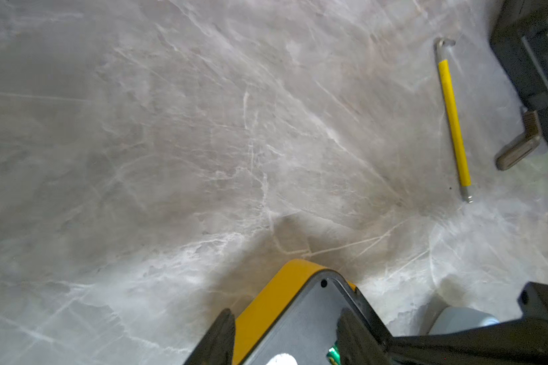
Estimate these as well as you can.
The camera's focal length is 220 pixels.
Question: Does reaching the green battery mean moving the hand left or right? Reply in plain English.
Answer: Going by the photo, right.

